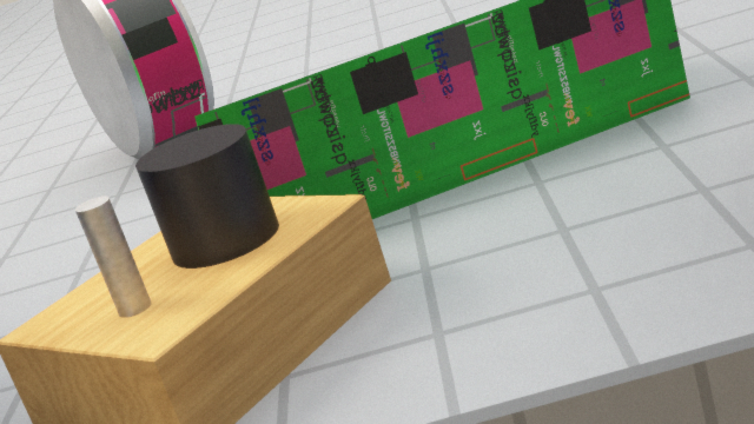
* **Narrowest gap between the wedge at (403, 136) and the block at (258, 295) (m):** 0.005 m
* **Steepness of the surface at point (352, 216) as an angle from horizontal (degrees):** 90 degrees
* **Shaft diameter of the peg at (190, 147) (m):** 0.029 m
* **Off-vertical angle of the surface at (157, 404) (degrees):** 0 degrees
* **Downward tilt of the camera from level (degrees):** 21 degrees
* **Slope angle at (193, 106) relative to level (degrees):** 59 degrees
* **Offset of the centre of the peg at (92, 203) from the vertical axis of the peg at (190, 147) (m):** 0.034 m
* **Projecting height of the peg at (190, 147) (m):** 0.027 m
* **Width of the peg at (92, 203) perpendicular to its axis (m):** 0.008 m
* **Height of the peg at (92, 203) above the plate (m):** 0.028 m
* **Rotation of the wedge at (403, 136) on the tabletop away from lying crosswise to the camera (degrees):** 16 degrees
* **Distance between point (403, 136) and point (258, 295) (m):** 0.098 m
